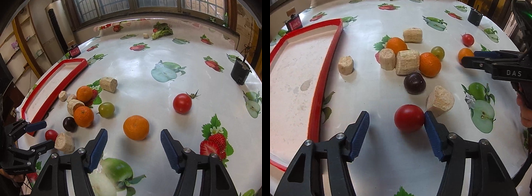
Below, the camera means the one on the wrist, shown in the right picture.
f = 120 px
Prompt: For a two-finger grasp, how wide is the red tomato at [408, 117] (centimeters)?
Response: 3.0 cm

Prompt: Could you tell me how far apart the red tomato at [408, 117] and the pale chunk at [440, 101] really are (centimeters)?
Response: 4.0 cm

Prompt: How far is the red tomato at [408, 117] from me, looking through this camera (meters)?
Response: 0.104 m

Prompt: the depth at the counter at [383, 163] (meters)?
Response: 0.101 m

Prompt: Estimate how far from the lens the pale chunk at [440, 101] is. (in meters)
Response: 0.117 m

